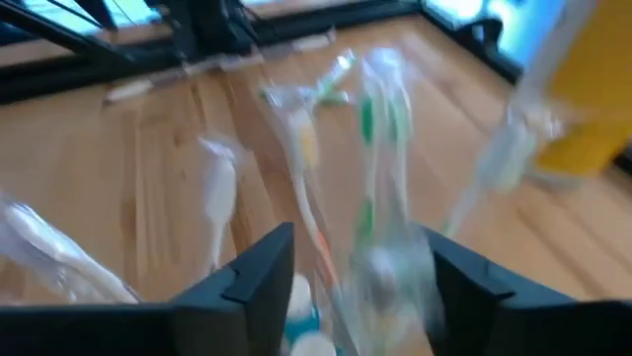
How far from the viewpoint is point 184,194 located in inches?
13.28

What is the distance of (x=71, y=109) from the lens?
16.98 inches

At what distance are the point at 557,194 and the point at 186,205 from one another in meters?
0.380

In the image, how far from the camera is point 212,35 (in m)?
0.476

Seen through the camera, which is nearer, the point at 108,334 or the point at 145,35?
the point at 108,334

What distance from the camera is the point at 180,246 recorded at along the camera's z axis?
29.8 centimetres

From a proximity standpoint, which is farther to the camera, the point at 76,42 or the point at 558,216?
the point at 76,42

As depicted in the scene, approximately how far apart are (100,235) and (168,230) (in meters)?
0.066

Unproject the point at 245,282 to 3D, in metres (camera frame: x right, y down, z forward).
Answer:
(-0.016, 0.021, 0.065)

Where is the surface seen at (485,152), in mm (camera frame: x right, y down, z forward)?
(185, -28, 363)

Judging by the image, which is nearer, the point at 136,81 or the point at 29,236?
the point at 29,236

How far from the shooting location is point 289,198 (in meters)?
0.331

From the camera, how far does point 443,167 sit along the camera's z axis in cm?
35.0

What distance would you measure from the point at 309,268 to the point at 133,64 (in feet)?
1.336

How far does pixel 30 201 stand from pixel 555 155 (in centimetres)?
53.4

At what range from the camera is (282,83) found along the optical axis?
0.455m

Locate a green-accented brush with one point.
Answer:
(367, 121)

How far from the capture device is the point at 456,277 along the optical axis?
7.0cm
